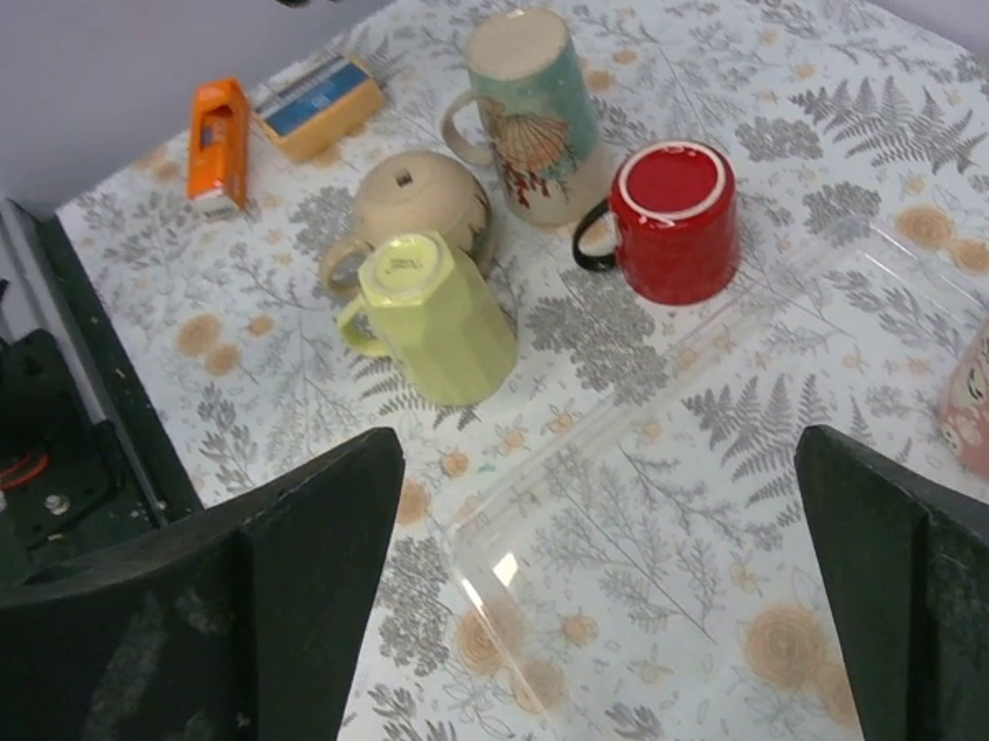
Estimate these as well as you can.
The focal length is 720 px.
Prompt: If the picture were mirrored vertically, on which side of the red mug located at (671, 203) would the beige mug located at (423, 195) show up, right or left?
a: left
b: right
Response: a

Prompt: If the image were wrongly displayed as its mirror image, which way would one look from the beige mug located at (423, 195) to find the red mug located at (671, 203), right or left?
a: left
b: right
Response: a

